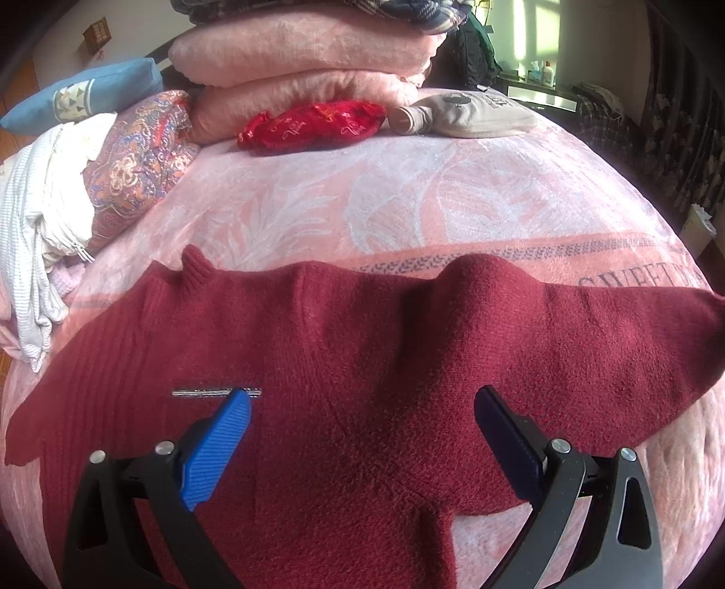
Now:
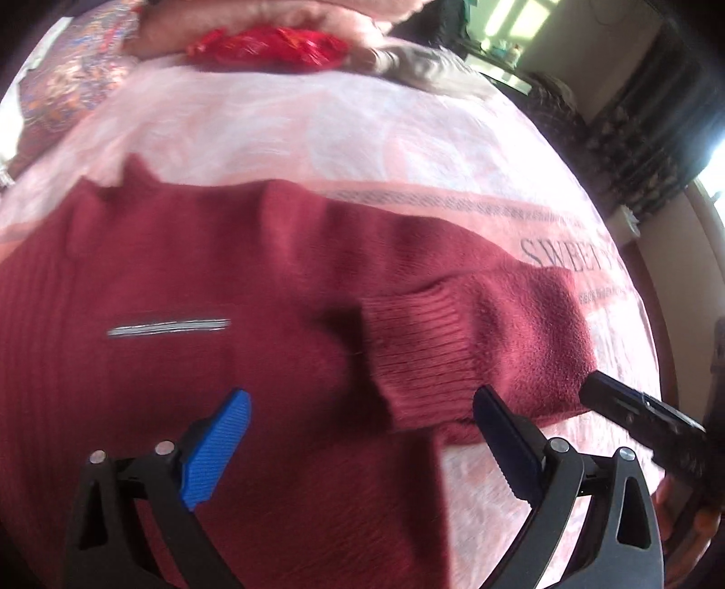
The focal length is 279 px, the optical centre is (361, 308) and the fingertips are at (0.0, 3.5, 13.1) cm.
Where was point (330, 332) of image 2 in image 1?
[350, 403]
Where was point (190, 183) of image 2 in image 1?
[242, 269]
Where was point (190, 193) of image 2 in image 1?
[238, 279]
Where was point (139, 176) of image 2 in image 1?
[196, 264]
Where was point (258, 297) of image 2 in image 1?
[289, 371]
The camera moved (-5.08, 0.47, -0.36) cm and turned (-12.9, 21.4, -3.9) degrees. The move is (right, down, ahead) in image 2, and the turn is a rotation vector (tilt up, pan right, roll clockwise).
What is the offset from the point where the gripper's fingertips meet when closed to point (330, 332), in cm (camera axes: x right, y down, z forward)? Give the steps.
Same point in image 1: (350, 403)
Lens distortion: small
Corrected for the turn = (350, 403) rotated by (12.9, -21.4, 3.9) degrees = (237, 337)
Shift in x = 237 - 330 = -93 px
Pixels from centre = 237 - 361 = -124 px
Depth = (focal length × move right - pixels from centre × move ahead) / shift = (279 × (-5.08) - (-124) × (-0.36)) / (-93) = (-1417.32 - 44.64) / (-93) = -1461.96 / (-93) = 15.7 cm
Right of the camera = (x - centre x) × depth / focal length = (330 - 361) × 15.7 / 279 = -1.7 cm
Down from the camera = (y - centre y) × depth / focal length = (332 - 308) × 15.7 / 279 = 1.4 cm
Offset = (right, down, depth) - fingertips = (-1.7, 1.4, 15.7) - (0.0, 3.5, 13.1) = (-1.7, -2.1, 2.6) cm
Would closing now pinch that exact spot? no
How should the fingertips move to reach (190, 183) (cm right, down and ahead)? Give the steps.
Same point in image 1: (242, 269)
Lens distortion: too large to triangulate
Depth by eye ≈ 19.2 cm
Right of the camera ≈ -14.8 cm
Down from the camera ≈ -10.9 cm
Offset = (right, down, depth) - fingertips = (-14.8, -10.9, 19.2) - (0.0, 3.5, 13.1) = (-14.8, -14.4, 6.1) cm
Would closing now pinch that exact spot? no
